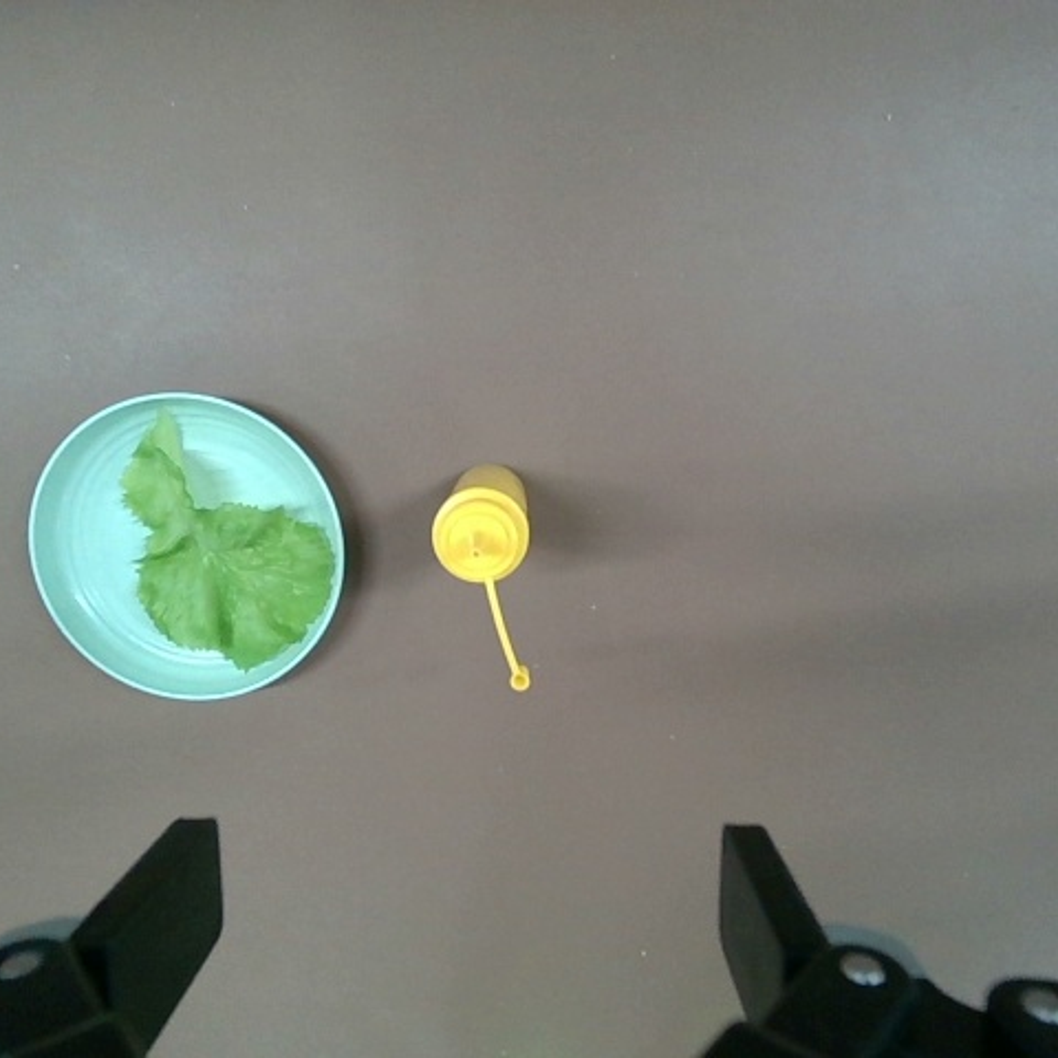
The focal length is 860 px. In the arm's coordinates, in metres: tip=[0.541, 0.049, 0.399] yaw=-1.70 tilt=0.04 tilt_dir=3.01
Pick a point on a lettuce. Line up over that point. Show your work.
Lettuce: at (232, 574)
Where the gripper would land: (507, 571)
Gap right in the image ~ -0.181 m
Gap up in the image ~ -0.027 m
Image right, in the arm's axes = (cos(yaw), sin(yaw)) = (cos(-1.70), sin(-1.70)) = (-0.129, -0.992)
Image up, in the arm's axes = (-sin(yaw), cos(yaw)) = (0.992, -0.129)
Move = gap right * image right + gap up * image up = -0.181 * (-0.129, -0.992) + (-0.027) * (0.992, -0.129) = (-0.003, 0.183) m
Target = tip + move = (0.541, 0.049) + (-0.003, 0.183) = (0.538, 0.232) m
Distance to move = sqrt((-0.003)**2 + 0.183**2) = 0.183 m
Lined up to begin with (within 0.02 m)? 0.183 >= 0.02, so no
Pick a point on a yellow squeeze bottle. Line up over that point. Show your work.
Yellow squeeze bottle: at (481, 523)
Where the gripper would land: (507, 571)
Gap right in the image ~ -0.012 m
Gap up in the image ~ 0.025 m
Image right, in the arm's axes = (cos(yaw), sin(yaw)) = (cos(-1.70), sin(-1.70)) = (-0.129, -0.992)
Image up, in the arm's axes = (-sin(yaw), cos(yaw)) = (0.992, -0.129)
Move = gap right * image right + gap up * image up = -0.012 * (-0.129, -0.992) + 0.025 * (0.992, -0.129) = (0.026, 0.009) m
Target = tip + move = (0.541, 0.049) + (0.026, 0.009) = (0.567, 0.058) m
Distance to move = sqrt(0.026**2 + 0.009**2) = 0.028 m
Lined up to begin with (within 0.02 m)? 0.028 >= 0.02, so no
